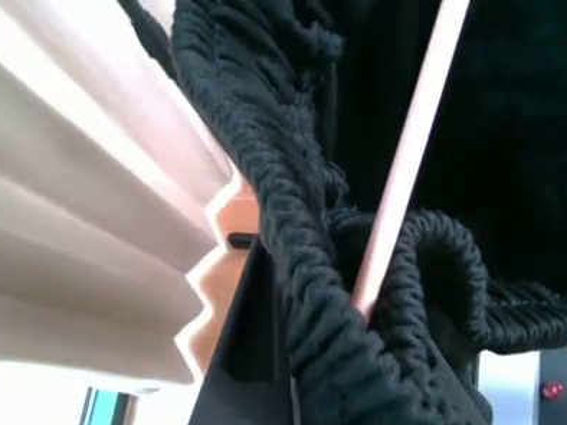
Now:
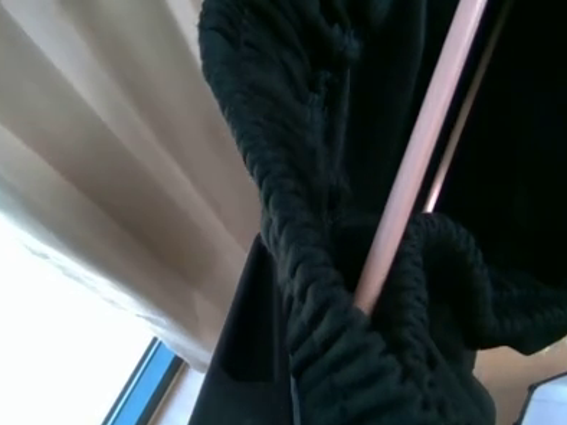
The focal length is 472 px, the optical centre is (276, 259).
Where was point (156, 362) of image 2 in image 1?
[101, 399]
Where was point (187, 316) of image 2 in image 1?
[112, 357]
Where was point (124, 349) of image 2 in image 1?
[63, 402]
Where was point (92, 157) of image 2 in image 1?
out of view
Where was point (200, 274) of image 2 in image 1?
[112, 307]
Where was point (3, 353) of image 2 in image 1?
out of view
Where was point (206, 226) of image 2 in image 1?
[99, 257]
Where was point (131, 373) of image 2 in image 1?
[80, 423]
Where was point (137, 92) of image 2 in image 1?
out of view
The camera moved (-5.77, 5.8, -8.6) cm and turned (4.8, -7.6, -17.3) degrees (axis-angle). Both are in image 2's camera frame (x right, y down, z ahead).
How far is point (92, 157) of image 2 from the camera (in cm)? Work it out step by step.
In image 1: out of view, so can't triangulate
Depth by eye ≈ 71.3 cm
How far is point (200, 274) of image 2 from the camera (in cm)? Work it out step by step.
In image 1: (112, 307)
Lens distortion: small
Corrected for the turn = (112, 307) rotated by (-4.8, 7.6, 17.3) degrees = (165, 304)
Disparity in x = 165 - 200 = -35 px
Pixels from centre = 165 - 276 = -111 px
Depth = (focal length * move right - pixels from centre * move ahead) / disparity = (472 * (-5.77) - (-111) * (-8.6)) / (-35) = (-2723.44 - 954.6) / (-35) = -3678.04 / (-35) = 105.1 cm
